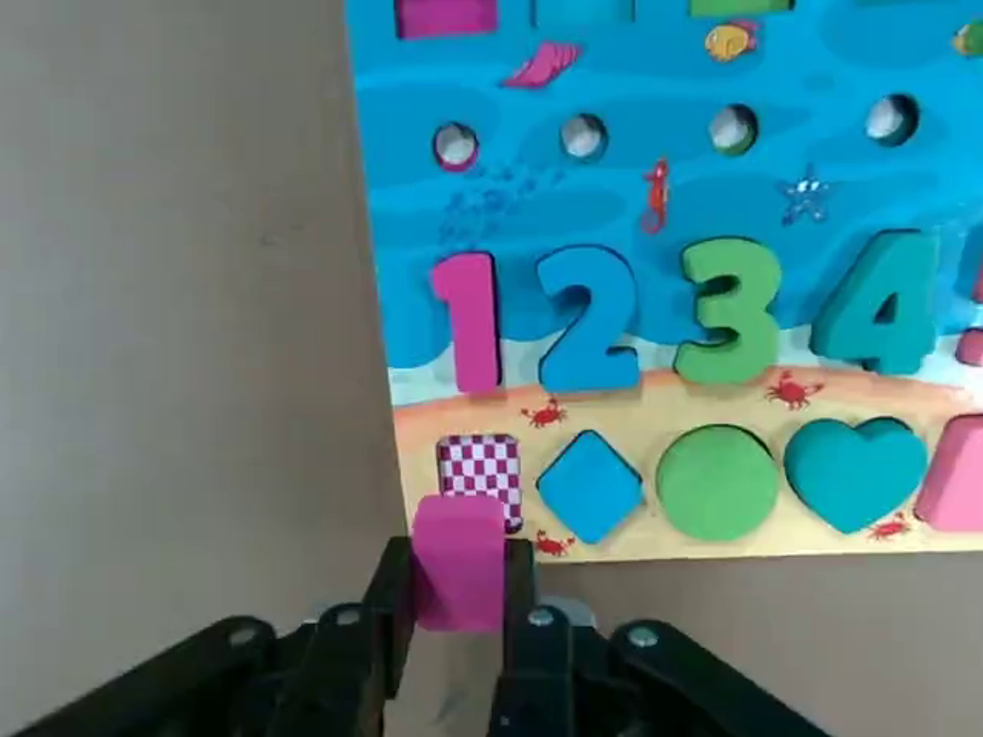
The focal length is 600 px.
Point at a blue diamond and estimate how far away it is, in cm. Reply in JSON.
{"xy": [589, 487], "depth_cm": 17.0}
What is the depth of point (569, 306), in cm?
15.9
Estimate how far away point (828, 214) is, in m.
0.151
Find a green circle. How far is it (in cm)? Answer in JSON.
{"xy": [718, 475], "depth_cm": 16.6}
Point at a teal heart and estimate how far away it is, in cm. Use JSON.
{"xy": [851, 475], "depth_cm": 16.4}
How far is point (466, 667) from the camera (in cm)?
20.3
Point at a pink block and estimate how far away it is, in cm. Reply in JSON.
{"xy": [458, 536], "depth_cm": 13.8}
